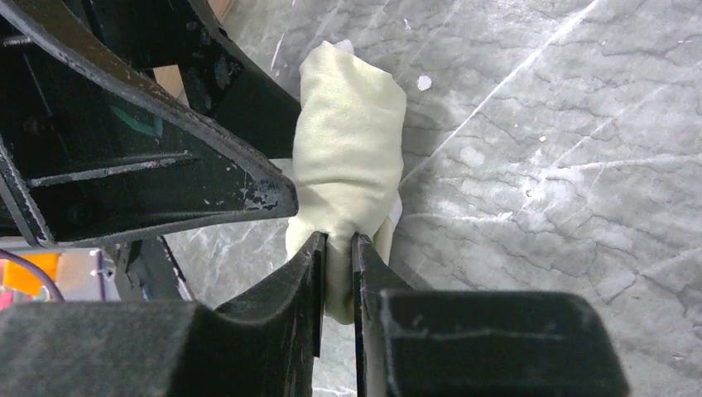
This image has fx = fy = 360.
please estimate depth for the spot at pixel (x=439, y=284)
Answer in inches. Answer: Approx. 5.7 in
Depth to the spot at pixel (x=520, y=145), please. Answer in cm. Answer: Approx. 12.5 cm
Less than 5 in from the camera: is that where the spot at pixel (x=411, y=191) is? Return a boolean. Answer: False
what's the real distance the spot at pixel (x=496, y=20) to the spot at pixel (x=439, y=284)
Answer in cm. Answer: Approx. 10.3 cm
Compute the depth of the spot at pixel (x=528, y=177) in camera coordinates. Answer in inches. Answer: Approx. 4.8 in
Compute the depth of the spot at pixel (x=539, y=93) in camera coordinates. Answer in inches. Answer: Approx. 4.8 in
